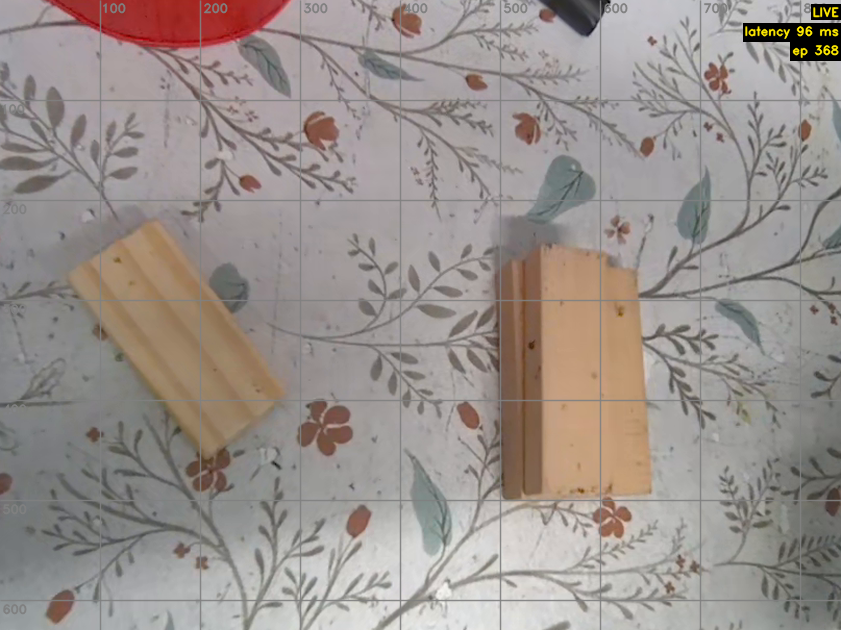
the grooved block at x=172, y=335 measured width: 0.029 m
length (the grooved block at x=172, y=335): 0.061 m
